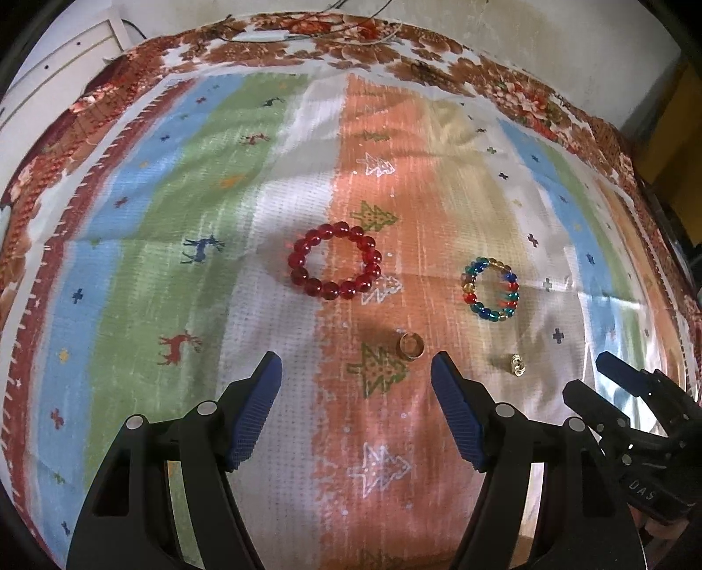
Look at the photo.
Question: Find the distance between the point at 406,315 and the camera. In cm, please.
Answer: 20.0 centimetres

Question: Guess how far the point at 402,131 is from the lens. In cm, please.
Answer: 31.2 centimetres

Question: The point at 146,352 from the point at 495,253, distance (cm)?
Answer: 31.4 centimetres

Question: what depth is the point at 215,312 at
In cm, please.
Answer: 17.0 centimetres

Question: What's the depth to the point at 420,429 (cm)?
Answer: 16.3 centimetres

